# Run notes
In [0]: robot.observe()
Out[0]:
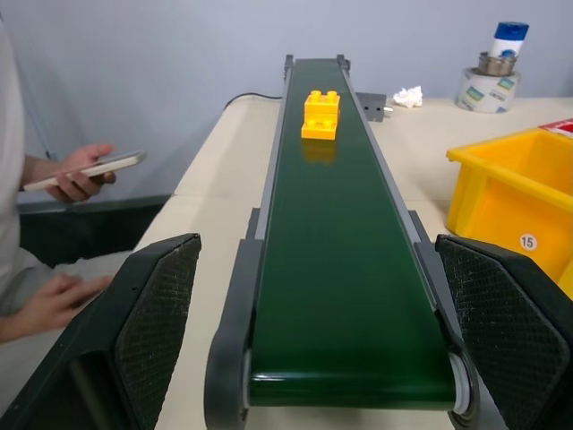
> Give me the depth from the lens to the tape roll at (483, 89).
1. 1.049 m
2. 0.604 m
2. 0.604 m
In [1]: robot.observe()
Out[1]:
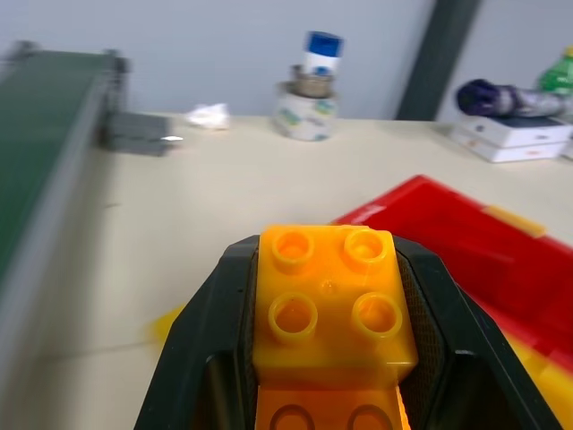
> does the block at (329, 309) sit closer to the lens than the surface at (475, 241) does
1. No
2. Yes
2. Yes
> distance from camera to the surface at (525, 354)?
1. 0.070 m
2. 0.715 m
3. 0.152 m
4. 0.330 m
3. 0.152 m
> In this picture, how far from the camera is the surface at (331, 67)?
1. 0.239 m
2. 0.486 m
2. 0.486 m
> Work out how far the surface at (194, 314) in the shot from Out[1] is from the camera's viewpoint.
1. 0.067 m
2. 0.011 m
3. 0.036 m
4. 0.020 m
1. 0.067 m
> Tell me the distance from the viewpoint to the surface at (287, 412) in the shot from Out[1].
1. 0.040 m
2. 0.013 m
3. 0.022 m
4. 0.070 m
4. 0.070 m
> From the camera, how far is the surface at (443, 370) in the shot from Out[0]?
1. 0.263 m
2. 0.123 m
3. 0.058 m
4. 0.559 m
2. 0.123 m
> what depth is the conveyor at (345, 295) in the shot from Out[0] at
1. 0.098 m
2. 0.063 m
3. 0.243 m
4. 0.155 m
4. 0.155 m
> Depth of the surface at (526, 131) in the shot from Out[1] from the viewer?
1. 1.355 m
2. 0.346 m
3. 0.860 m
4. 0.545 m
4. 0.545 m
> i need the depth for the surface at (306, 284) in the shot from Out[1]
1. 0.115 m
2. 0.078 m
2. 0.078 m
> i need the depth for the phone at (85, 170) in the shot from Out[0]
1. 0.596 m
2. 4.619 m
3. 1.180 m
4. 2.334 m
1. 0.596 m
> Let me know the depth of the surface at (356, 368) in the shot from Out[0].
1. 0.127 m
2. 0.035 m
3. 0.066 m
1. 0.127 m
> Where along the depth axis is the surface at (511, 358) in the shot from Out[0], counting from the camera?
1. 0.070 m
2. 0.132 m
1. 0.070 m
